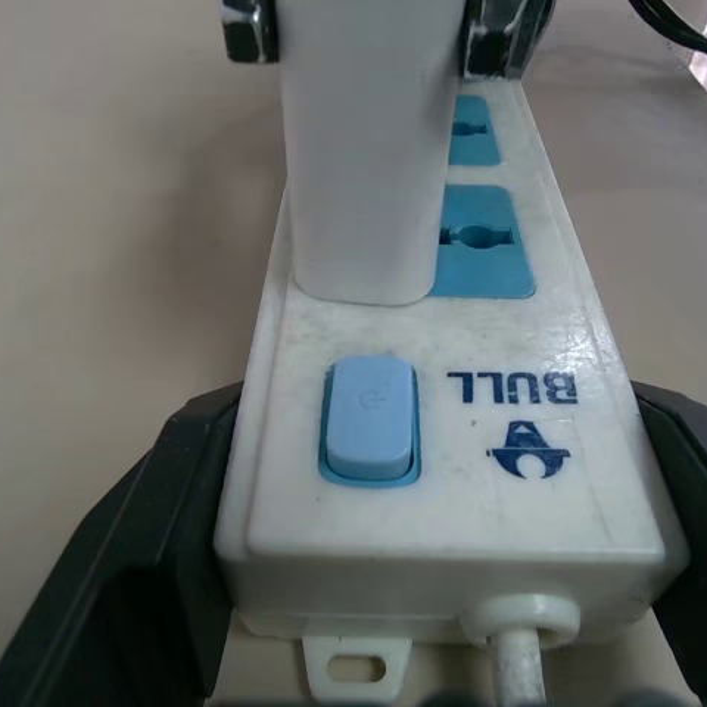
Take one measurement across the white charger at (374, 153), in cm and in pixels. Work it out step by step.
Physical span: about 2.2 cm
Edges: (286, 153), (448, 153)
Span in pixels = 448 - 286 = 162 px
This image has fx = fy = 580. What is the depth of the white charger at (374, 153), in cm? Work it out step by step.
Depth = focal length * physical span / span in pixels = 580 * 2.2 / 162 = 7.9 cm
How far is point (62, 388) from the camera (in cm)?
11.6
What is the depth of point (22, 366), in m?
0.120
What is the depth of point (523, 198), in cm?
12.0
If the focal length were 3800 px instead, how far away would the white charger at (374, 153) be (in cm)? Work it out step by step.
Depth = focal length * physical span / span in pixels = 3800 * 2.2 / 162 = 51.6 cm
